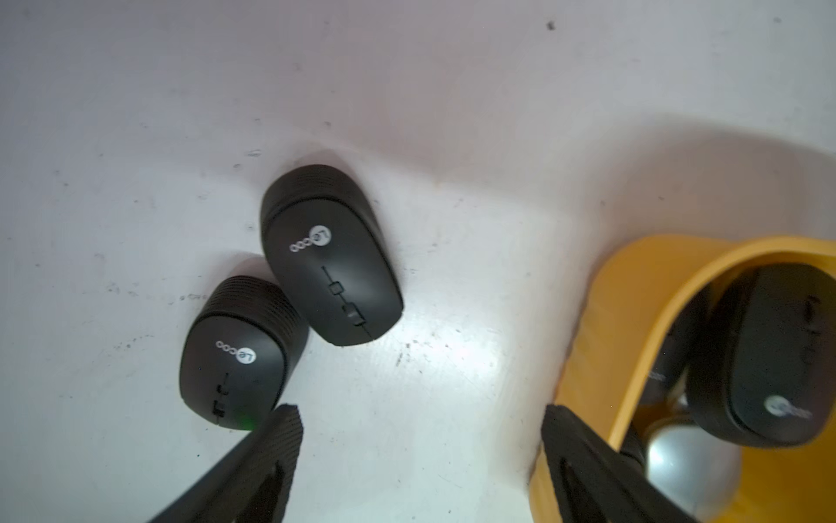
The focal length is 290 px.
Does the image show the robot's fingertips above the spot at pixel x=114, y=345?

no

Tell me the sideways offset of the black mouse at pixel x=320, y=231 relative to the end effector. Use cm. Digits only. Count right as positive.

-4.7

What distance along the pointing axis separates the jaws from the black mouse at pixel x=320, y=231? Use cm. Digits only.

6.9

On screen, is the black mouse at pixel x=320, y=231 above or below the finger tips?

above

